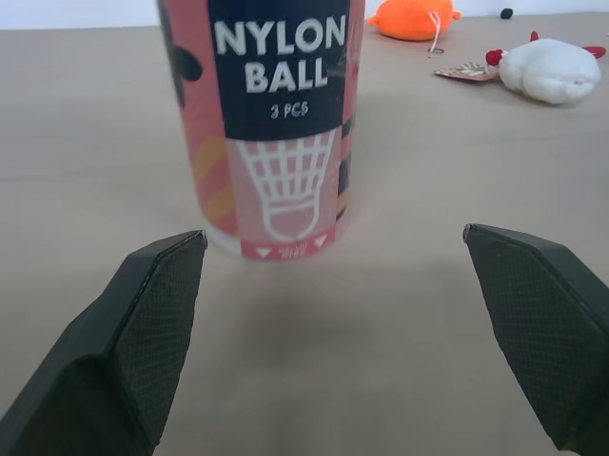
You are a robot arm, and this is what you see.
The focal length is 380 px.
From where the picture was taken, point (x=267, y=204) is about 0.138 meters away.
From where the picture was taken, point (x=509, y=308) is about 0.081 meters away.
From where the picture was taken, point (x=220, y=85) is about 0.112 meters away.
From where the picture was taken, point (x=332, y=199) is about 0.150 meters away.
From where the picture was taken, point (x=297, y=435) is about 0.101 meters away.
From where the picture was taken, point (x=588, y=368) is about 0.060 meters away.
